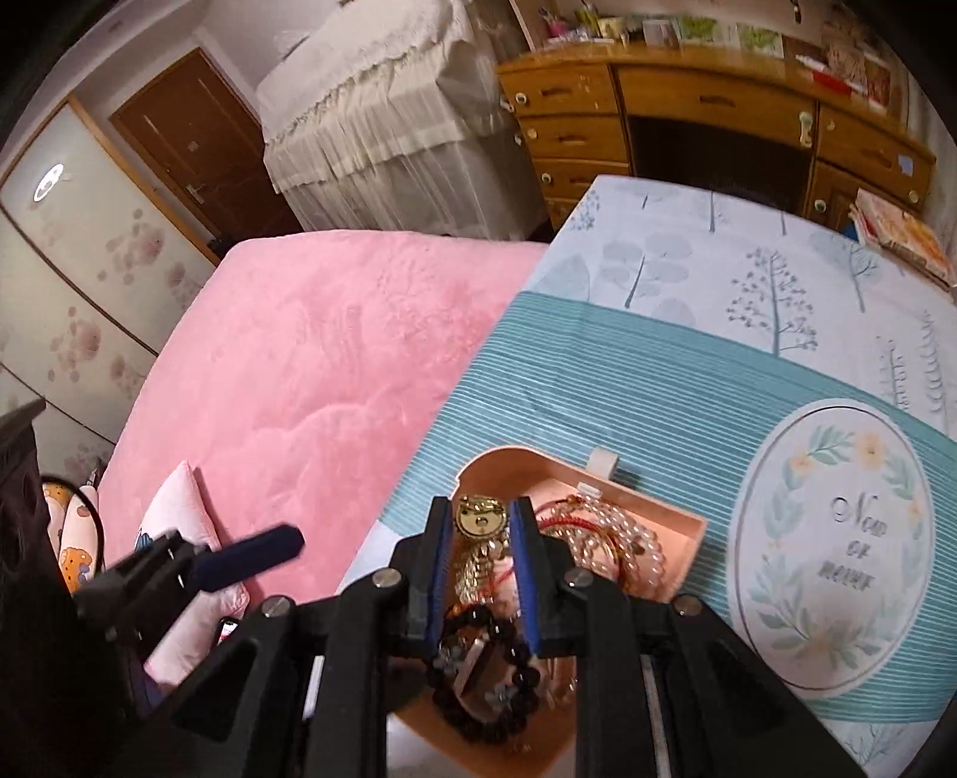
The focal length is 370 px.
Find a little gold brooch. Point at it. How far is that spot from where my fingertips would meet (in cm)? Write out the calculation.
Where the fingertips would meet: at (483, 513), depth ≈ 12.9 cm
Little gold brooch: at (481, 519), depth ≈ 12.5 cm
Forward = object depth − fingertip depth = 12.5 − 12.9 = -0.4 cm
Right of the fingertips ≈ -0.1 cm
Down from the fingertips ≈ 0.1 cm
Total distance = √(forward² + right² + down²) = √((-0.4)² + (-0.1)² + 0.1²) = 0.4 cm
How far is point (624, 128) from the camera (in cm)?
68.0
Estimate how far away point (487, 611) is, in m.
0.174
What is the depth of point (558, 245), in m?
0.327
